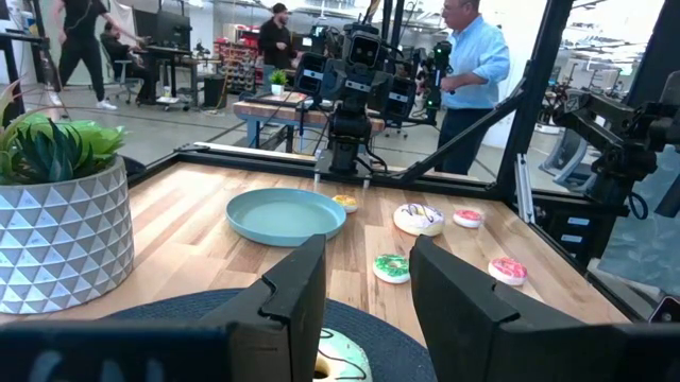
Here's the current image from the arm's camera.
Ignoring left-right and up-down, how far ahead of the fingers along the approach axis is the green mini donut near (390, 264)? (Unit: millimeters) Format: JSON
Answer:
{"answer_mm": 291}
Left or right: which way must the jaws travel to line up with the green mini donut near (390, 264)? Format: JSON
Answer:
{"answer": "right"}
